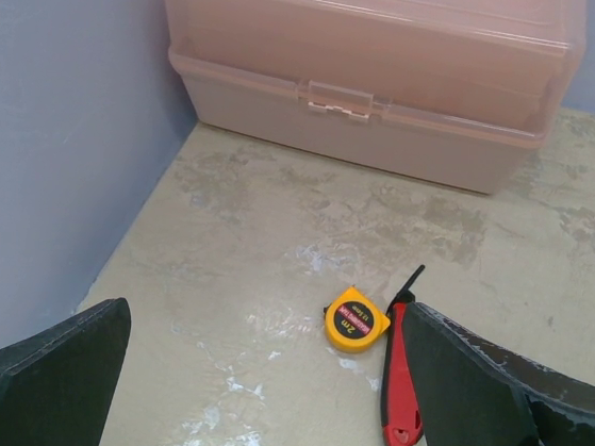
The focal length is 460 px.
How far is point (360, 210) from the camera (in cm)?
55.4
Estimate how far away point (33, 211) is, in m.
0.437
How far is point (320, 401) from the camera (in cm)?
44.1
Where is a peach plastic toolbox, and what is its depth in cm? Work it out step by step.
Location: (374, 62)
Endpoints: (185, 85), (567, 85)
Size in pixels = 567 - 185 = 382 px
Physical size ≈ 40.7 cm
Depth = focal length · physical size / size in pixels = 460 · 40.7 / 382 = 49.0 cm
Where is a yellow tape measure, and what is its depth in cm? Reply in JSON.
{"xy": [356, 319], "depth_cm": 46.1}
